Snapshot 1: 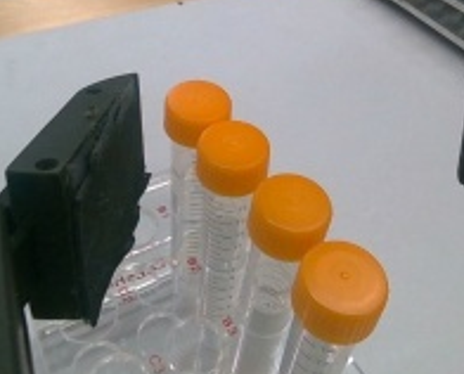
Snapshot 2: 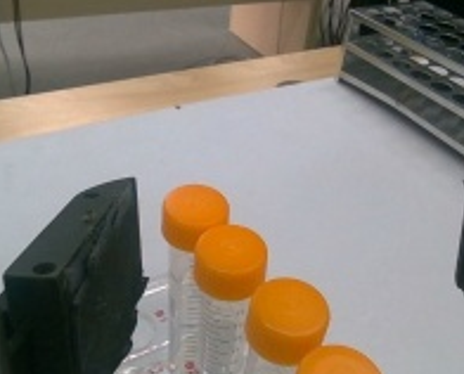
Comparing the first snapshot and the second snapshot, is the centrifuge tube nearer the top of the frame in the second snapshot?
No.

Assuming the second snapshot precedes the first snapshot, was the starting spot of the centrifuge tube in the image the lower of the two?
Yes.

